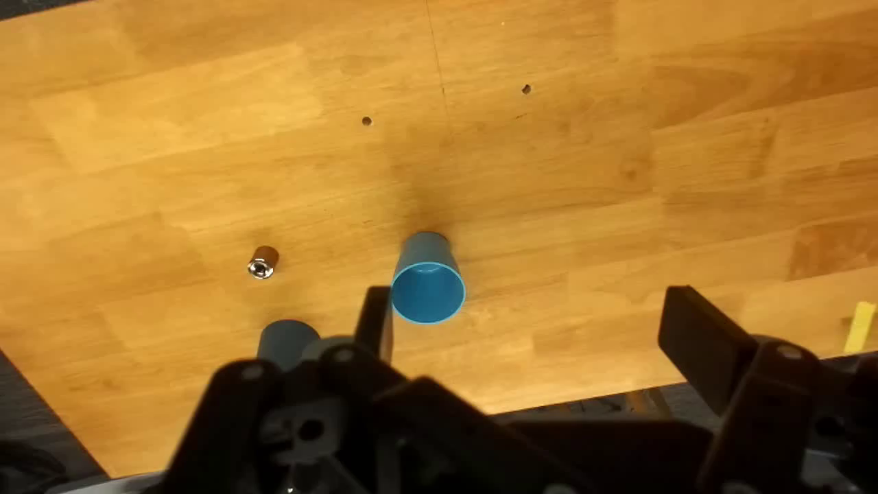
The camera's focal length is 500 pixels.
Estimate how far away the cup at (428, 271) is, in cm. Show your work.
True size: about 10.1 cm
Edges: (428, 232), (428, 324)
Size in pixels = 324 - 232 = 92 px
Distance = focal length * true size / size in pixels = 500 * 10.1 / 92 = 54.9 cm
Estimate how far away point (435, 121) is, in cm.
50.1
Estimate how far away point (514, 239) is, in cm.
57.1
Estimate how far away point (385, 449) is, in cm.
9.5
